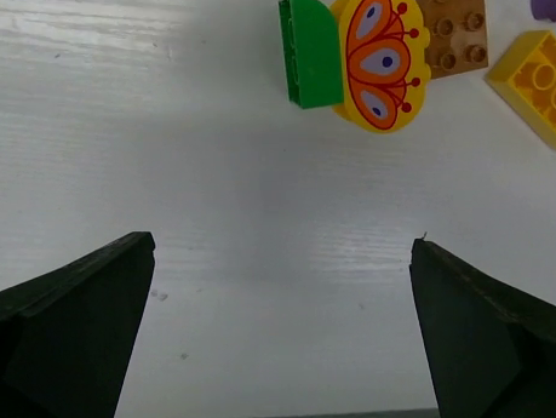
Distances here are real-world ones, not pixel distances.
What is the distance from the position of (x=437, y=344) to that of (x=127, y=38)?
0.180 metres

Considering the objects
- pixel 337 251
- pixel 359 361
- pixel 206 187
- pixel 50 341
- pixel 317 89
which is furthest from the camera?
pixel 359 361

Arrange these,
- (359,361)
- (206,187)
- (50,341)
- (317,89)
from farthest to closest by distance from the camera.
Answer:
1. (359,361)
2. (206,187)
3. (317,89)
4. (50,341)

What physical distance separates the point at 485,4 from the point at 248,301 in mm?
194

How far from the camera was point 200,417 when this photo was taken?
284 millimetres

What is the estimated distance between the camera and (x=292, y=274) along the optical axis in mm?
262

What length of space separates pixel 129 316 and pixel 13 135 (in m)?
0.131

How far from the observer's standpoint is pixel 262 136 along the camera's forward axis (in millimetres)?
235

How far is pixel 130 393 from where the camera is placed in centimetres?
27.1

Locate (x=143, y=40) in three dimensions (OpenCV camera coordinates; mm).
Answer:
(-60, -76, 213)

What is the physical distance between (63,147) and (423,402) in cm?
26.2

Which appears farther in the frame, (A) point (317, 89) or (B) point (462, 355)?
(A) point (317, 89)

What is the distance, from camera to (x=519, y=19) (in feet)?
0.773

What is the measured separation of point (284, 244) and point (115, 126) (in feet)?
0.337

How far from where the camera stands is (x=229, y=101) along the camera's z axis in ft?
0.747

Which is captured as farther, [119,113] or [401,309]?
[401,309]

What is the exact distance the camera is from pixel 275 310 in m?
0.268

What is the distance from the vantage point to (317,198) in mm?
250

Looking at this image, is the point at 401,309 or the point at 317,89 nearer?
the point at 317,89

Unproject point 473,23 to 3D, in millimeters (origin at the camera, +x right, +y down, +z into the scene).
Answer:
(95, -90, 224)

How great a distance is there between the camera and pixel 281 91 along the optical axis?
0.754ft

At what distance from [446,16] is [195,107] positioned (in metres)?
0.128

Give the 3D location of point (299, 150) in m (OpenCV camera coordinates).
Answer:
(0.011, -0.029, 0.240)
